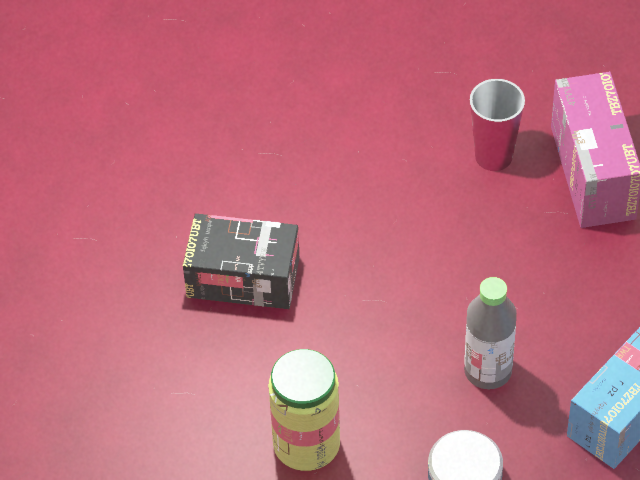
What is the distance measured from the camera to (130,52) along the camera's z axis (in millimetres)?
3094

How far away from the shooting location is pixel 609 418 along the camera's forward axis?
8.726 ft

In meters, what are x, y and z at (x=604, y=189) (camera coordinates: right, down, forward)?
(0.343, -0.061, 2.855)

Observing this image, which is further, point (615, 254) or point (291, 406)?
point (615, 254)

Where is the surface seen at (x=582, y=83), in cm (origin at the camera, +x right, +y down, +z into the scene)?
(32.4, -19.3, 292.4)

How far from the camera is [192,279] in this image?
2.831 m

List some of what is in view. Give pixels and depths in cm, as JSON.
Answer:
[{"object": "bottle", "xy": [490, 336], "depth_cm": 268.8}, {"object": "cup", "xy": [496, 122], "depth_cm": 287.2}]

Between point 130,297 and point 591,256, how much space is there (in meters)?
0.563

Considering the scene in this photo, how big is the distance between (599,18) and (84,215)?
2.390 ft

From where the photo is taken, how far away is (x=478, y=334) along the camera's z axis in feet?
8.838

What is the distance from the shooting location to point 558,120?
9.671ft

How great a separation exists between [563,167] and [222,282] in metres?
0.464

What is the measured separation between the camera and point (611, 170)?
284.4 cm

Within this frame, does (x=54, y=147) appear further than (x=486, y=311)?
Yes

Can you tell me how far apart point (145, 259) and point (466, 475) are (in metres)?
0.504

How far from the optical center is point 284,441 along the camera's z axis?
2676 mm

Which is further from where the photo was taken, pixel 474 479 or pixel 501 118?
pixel 501 118

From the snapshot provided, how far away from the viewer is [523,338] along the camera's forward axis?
2.820m
